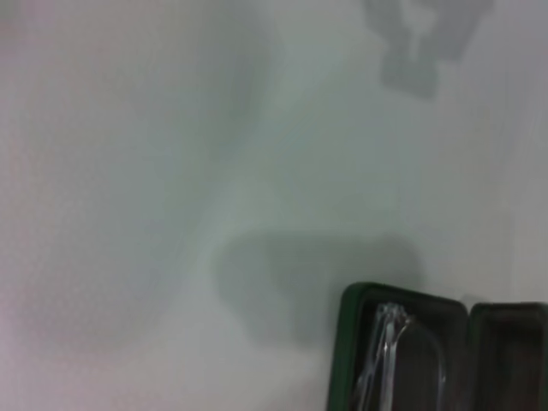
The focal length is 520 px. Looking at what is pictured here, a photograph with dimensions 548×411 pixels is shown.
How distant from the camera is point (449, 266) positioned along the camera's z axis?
295 mm

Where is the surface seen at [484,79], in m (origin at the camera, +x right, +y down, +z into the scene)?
(0.126, -0.079, 0.322)

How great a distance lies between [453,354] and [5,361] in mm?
207

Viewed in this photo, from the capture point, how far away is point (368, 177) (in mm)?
280

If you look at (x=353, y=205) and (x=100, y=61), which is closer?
(x=100, y=61)

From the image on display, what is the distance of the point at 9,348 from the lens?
0.20 metres

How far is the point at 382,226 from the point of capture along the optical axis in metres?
0.28

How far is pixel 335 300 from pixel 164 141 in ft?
0.38

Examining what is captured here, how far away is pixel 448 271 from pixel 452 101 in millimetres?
100

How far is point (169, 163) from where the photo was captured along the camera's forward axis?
0.24m

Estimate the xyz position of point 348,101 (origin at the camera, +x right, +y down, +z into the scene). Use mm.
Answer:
(37, -57, 280)

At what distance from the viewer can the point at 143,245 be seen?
22.7cm

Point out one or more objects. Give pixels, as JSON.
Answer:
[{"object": "glasses", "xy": [385, 355]}]

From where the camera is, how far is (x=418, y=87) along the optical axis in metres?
0.30

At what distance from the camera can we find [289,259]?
25.6cm

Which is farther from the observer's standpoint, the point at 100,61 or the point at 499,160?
the point at 499,160

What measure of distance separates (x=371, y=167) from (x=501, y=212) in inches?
3.73
